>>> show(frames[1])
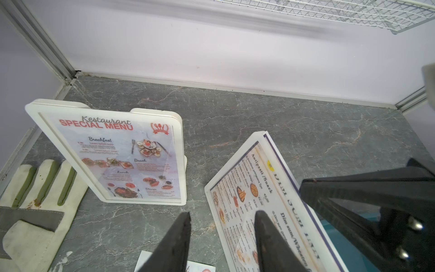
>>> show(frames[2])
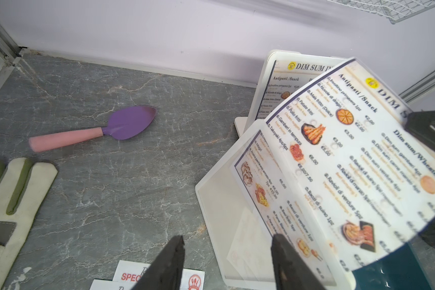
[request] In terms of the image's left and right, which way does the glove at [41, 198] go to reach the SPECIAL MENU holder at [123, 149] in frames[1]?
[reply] right
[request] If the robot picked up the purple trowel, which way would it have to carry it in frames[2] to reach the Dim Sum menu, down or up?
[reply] down
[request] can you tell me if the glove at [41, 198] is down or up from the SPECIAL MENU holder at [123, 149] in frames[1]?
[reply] down
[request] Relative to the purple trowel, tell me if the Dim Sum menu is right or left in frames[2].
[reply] right
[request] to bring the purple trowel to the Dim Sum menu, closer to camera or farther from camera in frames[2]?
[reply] closer
